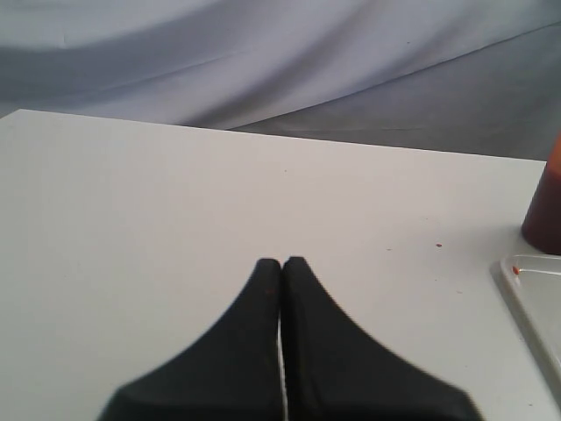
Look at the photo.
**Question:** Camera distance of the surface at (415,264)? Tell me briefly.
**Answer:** It's roughly 0.422 m from the lens.

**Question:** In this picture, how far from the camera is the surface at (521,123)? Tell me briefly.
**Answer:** The surface at (521,123) sits about 1.063 m away.

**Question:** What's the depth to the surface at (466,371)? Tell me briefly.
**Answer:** Around 0.320 m.

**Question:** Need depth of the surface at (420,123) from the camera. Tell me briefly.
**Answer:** Estimated at 1.059 m.

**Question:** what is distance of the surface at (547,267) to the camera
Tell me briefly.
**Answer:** About 0.421 m.

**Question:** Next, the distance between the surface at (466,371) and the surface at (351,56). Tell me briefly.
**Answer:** It's about 0.794 m.

